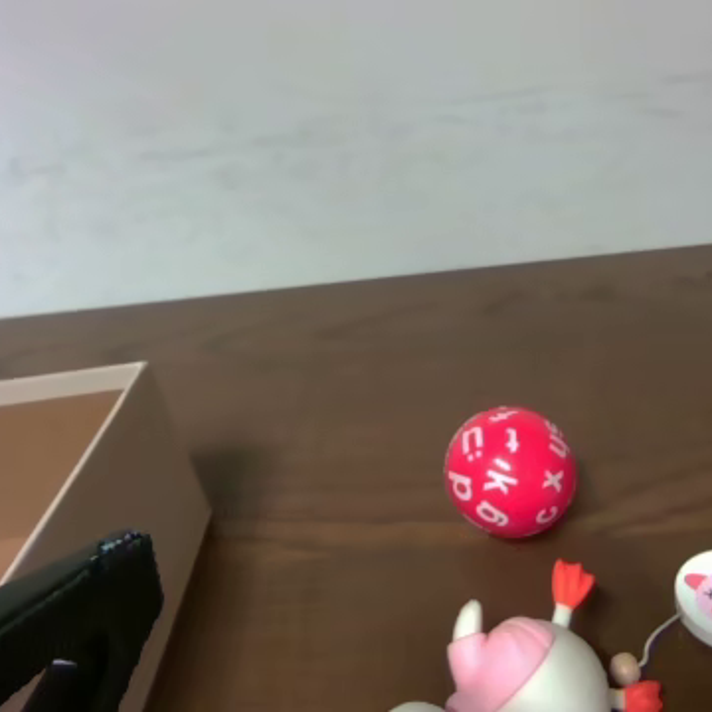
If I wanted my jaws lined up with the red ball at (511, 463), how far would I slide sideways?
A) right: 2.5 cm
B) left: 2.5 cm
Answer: A
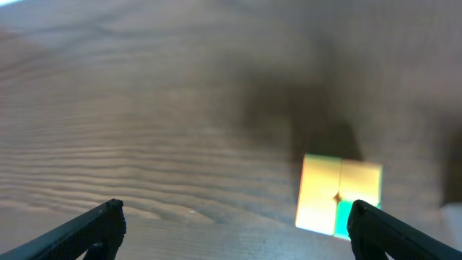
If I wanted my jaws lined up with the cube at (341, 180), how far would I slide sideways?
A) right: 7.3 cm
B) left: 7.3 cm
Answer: A
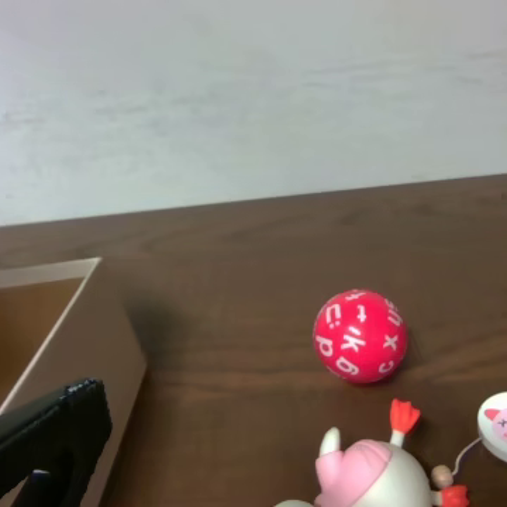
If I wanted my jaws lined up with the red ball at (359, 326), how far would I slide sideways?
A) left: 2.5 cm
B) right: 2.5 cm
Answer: B
